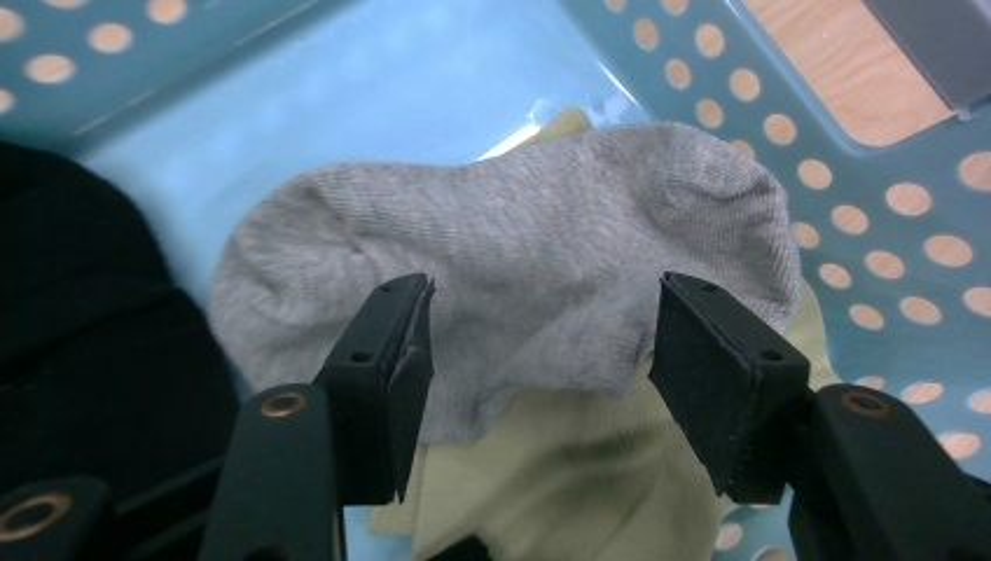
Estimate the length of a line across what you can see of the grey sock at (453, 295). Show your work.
Actual size ≈ 13.9 cm
Endpoints: (214, 327), (796, 250)
Size in the image = sqrt((796 - 214)^2 + (327 - 250)^2) = 587 px
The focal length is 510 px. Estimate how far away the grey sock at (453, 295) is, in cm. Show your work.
Depth = focal length * actual size / size in the image = 510 * 13.9 / 587 = 12.1 cm
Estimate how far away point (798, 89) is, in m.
0.12
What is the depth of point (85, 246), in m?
0.12
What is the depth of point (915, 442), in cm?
5.7
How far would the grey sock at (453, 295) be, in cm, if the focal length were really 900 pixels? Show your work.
Depth = focal length * actual size / size in the image = 900 * 13.9 / 587 = 21.3 cm
